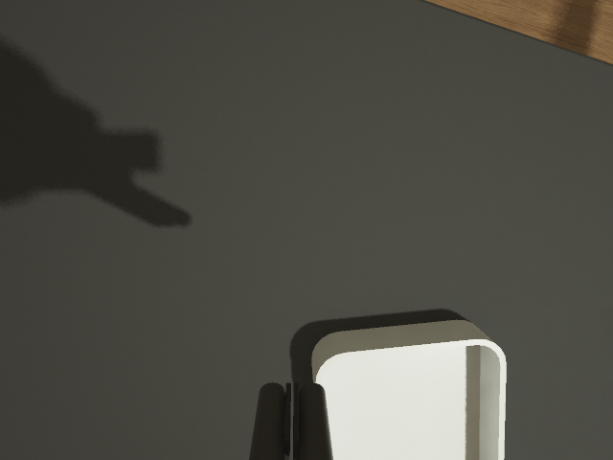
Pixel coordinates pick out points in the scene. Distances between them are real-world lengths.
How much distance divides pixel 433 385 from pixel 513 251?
0.105 m

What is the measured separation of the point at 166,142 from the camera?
0.247 metres

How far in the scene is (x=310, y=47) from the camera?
0.242 metres

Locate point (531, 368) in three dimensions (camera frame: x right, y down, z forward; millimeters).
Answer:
(156, 96, 294)

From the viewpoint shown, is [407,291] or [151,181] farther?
[407,291]

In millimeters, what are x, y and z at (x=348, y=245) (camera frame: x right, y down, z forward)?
(26, 10, 267)

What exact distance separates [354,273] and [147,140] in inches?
5.89

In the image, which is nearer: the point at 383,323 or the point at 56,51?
the point at 56,51

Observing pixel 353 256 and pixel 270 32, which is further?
pixel 353 256

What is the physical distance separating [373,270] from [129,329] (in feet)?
0.522

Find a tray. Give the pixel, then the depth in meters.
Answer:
(414,392), 0.287 meters

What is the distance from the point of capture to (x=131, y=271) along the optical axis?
26.0 centimetres

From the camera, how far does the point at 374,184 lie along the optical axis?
260mm

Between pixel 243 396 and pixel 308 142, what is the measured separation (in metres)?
0.172

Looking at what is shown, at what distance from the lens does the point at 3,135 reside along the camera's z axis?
0.239 m

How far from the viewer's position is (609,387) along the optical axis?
0.301 meters

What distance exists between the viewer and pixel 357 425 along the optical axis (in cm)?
28.9

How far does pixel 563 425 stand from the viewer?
0.305 meters
